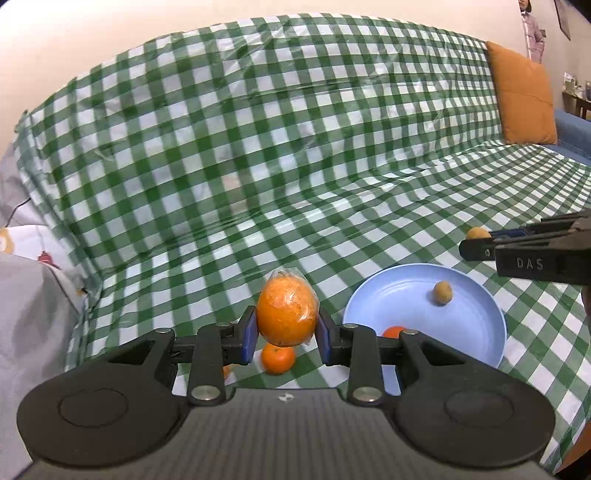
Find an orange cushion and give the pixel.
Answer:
(522, 96)

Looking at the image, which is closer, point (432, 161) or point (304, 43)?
point (304, 43)

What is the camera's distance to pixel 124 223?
46.3 cm

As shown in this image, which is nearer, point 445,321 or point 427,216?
point 445,321

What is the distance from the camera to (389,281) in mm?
351

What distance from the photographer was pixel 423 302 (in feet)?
1.06

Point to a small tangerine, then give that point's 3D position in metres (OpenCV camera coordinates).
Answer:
(278, 358), at (-0.011, 0.120, 0.279)

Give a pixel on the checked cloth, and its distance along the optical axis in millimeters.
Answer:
(258, 166), 537 millimeters

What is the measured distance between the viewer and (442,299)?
30.4 centimetres

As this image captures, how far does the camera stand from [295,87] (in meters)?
0.51

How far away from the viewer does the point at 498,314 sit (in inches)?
9.84

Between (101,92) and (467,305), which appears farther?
(101,92)

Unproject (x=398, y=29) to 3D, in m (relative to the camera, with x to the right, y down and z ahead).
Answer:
(0.308, -0.610, 0.541)

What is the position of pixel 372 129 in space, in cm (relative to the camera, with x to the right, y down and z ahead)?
(20.1, -28.1, 59.3)

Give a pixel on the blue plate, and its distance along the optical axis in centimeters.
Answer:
(399, 295), 33.9 centimeters

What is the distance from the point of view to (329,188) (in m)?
0.61

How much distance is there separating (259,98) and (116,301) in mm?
476

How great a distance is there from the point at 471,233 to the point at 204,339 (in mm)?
221

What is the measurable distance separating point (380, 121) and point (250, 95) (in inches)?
12.51

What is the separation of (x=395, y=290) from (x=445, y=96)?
2.207 ft

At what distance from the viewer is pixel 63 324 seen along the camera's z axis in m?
0.32
